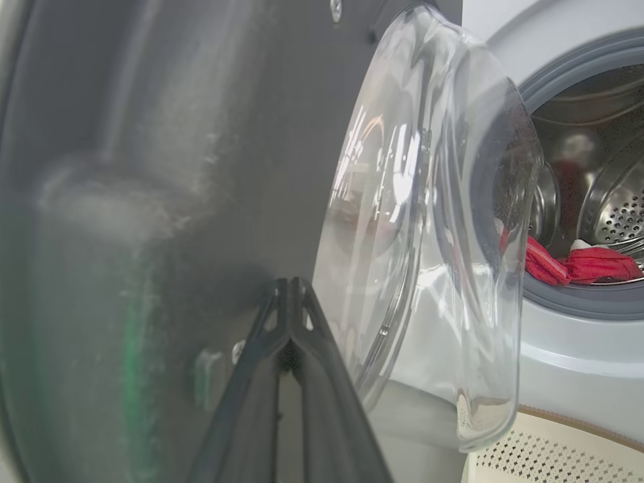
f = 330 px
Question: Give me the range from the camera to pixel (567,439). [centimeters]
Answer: approx. 49.5 cm

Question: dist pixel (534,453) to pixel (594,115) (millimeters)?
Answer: approx. 558 mm

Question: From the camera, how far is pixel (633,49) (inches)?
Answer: approx. 13.0 in

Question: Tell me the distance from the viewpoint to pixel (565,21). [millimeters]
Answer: approx. 341 mm

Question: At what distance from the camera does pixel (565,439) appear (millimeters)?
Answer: approx. 496 mm

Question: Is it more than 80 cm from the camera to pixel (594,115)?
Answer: no

